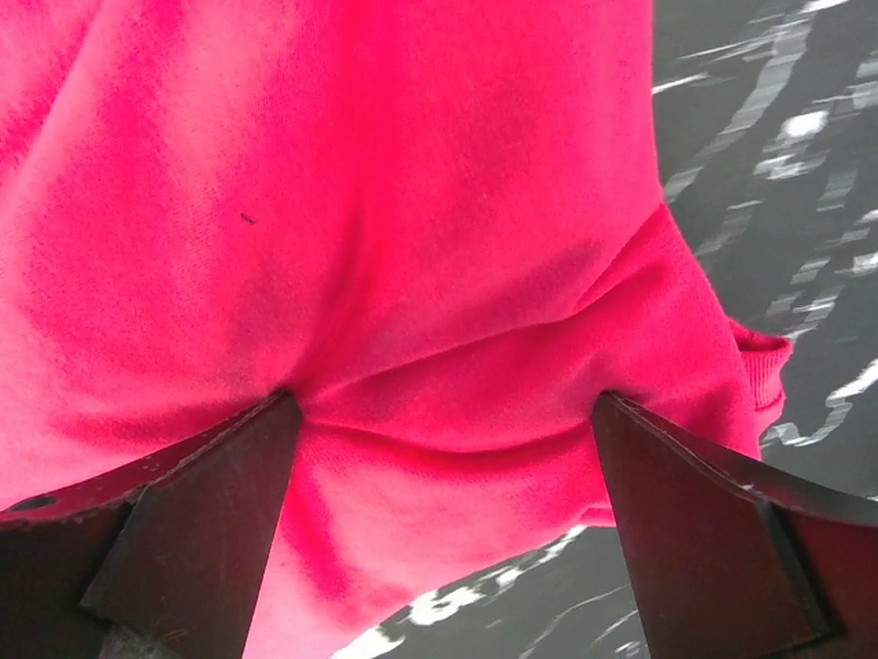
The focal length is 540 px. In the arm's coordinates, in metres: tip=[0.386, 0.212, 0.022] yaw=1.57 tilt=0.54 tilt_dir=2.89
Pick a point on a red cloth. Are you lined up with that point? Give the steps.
Red cloth: pixel (456, 261)
Where the gripper would land: (438, 405)
Offset right in the image ≈ 0.003 m
Offset up in the image ≈ 0.042 m
Image right, in the arm's axes = (cos(yaw), sin(yaw)) = (cos(1.57), sin(1.57)) = (0.001, 1.000)
Image up, in the arm's axes = (-sin(yaw), cos(yaw)) = (-1.000, 0.001)
Move = offset right · image right + offset up · image up = 0.003 · (0.001, 1.000) + 0.042 · (-1.000, 0.001) = (-0.042, 0.003) m
New position = tip + move = (0.386, 0.212) + (-0.042, 0.003) = (0.344, 0.215) m
Distance to move = √((-0.042)² + 0.003²) = 0.042 m
Lined up (within 0.02 m)? 0.042 ≥ 0.02, so no
